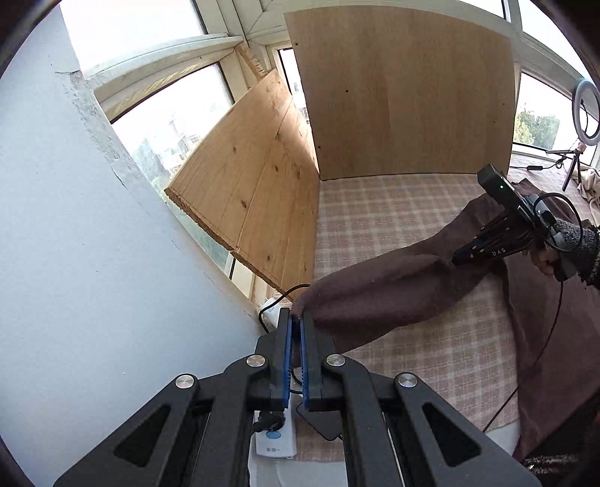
**Question:** At what distance from the camera does the point at (312, 213) appear? Tell me briefly.
**Answer:** Roughly 17.7 inches.

**Question:** ok so the point at (455, 149) and the point at (460, 397), which one is further away from the camera in this shot
Tell me briefly.
**Answer:** Looks like the point at (455, 149).

**Question:** which of the point at (228, 327) and the point at (430, 165) does the camera see from farther away
Tell me briefly.
**Answer:** The point at (430, 165) sits farther back.

